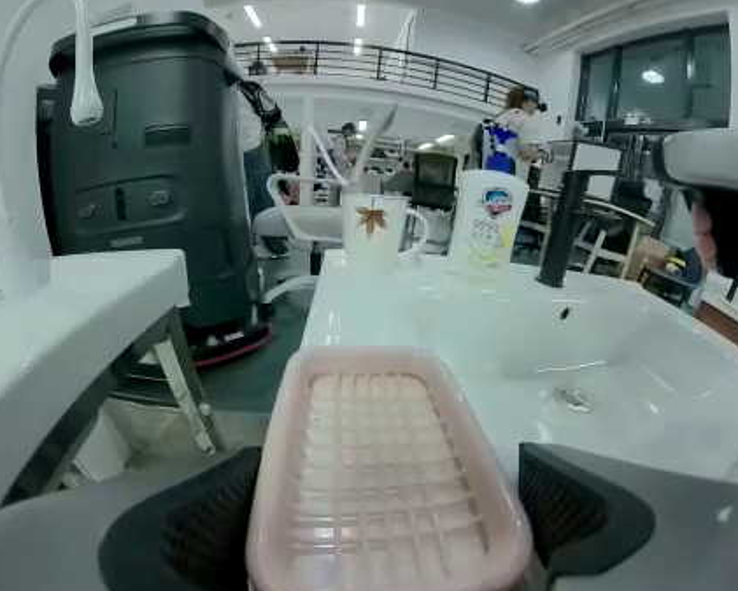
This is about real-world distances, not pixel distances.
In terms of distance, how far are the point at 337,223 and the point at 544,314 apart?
2.532 ft

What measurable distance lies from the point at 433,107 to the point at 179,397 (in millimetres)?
6498

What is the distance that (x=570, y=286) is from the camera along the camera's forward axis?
1.221 ft

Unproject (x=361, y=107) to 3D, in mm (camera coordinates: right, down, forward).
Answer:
(-189, -3907, 4991)

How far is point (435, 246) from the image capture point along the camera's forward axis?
110.82 inches

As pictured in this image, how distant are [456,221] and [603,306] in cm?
27.7

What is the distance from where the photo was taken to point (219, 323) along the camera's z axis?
77.8 cm

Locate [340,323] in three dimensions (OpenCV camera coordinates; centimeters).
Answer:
(-2.3, 2.3, 21.4)

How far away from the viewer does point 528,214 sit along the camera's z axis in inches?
100.24

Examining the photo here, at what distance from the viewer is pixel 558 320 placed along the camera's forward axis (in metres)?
0.333

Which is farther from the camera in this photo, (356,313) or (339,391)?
(356,313)

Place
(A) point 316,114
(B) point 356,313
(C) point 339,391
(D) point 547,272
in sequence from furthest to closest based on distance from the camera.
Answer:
(A) point 316,114 → (D) point 547,272 → (B) point 356,313 → (C) point 339,391

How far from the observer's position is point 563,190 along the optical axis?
32.3cm

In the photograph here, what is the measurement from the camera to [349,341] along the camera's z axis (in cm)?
19.2

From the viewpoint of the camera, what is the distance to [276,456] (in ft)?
0.275

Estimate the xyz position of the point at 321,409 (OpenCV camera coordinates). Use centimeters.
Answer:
(-2.3, 5.2, 11.5)

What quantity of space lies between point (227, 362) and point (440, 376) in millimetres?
890

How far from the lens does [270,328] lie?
96.2 centimetres

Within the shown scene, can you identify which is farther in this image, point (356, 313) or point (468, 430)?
point (356, 313)

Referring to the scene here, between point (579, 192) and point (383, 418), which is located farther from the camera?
point (579, 192)

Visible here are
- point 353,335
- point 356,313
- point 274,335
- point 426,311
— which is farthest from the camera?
point 274,335

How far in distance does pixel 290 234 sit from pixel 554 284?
0.848 m

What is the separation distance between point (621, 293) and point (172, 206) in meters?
1.037
